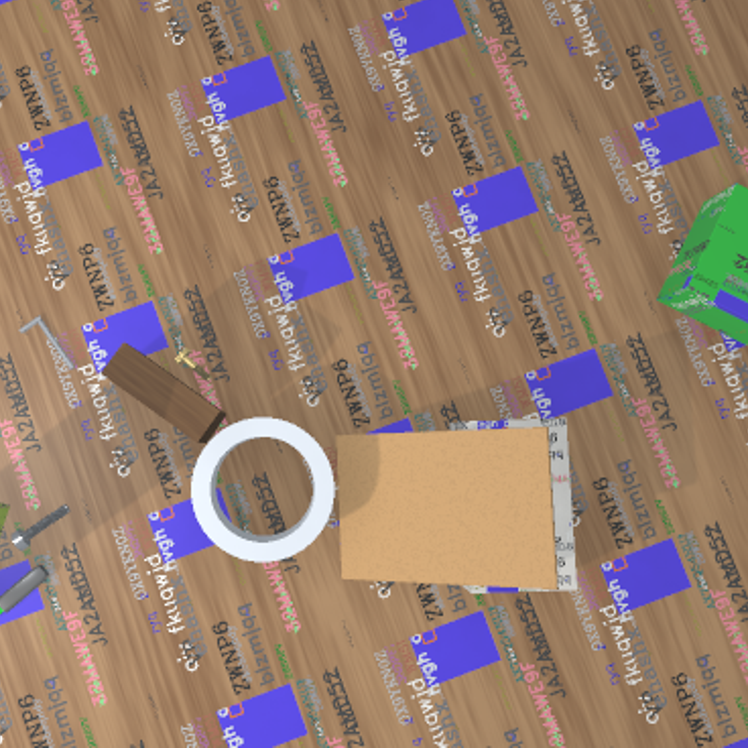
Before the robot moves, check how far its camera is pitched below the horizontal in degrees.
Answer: 83 deg.
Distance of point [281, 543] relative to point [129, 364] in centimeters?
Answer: 16.8 centimetres.
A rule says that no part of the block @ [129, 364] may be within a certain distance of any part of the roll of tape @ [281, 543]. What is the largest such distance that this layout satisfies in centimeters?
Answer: 0.5 centimetres.
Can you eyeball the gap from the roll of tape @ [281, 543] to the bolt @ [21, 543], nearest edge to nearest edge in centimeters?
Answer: 9.8 centimetres.
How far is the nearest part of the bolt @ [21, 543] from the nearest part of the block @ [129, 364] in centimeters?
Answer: 10.0 centimetres.
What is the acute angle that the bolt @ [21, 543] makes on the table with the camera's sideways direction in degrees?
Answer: 35 deg.
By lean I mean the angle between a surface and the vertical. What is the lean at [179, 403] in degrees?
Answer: 90 deg.
